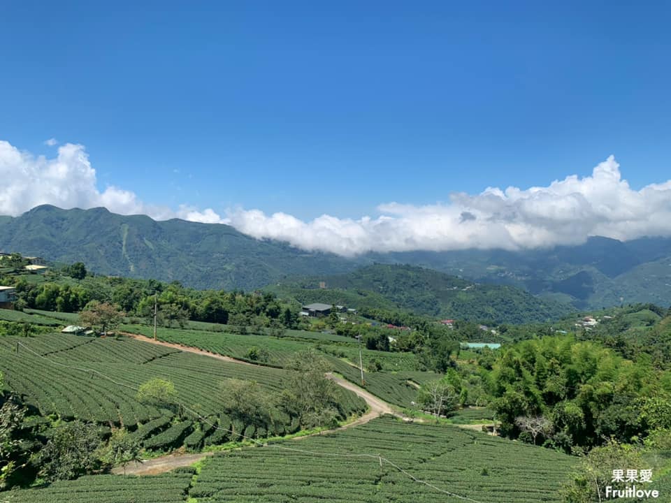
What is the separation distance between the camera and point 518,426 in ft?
165

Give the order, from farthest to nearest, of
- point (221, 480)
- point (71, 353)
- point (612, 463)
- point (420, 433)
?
point (71, 353) → point (420, 433) → point (221, 480) → point (612, 463)

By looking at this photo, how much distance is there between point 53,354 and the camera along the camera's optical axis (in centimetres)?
5825

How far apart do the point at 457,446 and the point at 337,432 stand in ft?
44.1

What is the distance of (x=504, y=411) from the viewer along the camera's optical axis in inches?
2032

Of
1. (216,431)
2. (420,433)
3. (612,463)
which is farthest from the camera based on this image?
(420,433)

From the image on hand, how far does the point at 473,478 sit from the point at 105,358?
57.7 meters

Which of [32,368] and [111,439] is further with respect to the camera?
[32,368]

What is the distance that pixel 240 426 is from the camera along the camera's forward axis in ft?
140

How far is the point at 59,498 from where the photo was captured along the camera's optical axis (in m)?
23.6

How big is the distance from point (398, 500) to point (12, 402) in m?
32.8

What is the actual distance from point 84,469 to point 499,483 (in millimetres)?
30769

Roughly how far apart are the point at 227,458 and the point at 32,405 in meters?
18.8

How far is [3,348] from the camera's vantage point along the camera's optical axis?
171ft

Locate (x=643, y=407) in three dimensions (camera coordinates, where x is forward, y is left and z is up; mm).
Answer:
(42250, -32541, -16511)

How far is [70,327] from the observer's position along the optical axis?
79.2m

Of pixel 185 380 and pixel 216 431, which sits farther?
pixel 185 380

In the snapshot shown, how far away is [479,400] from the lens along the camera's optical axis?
72.3 meters

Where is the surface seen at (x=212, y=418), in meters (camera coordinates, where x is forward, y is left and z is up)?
(42.03, 12.97, -17.53)

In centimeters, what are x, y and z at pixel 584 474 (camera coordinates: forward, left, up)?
(2180, -1359, -1218)

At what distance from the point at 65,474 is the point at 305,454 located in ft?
60.3

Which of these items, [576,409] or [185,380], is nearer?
[576,409]

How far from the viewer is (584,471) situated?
2212 centimetres
